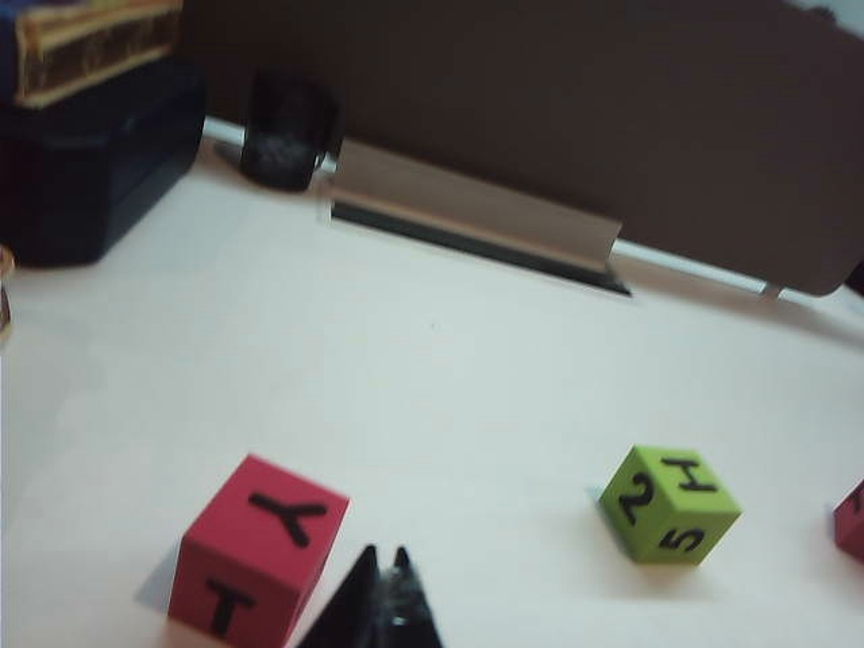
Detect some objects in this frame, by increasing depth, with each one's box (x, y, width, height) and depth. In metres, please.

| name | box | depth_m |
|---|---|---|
| red cube | [169, 455, 179, 193] | 0.229 |
| green cube | [601, 446, 140, 118] | 0.355 |
| black case | [0, 59, 205, 207] | 0.385 |
| book | [0, 0, 182, 108] | 0.391 |
| black mug | [240, 70, 99, 122] | 0.619 |
| book | [329, 139, 300, 155] | 0.716 |

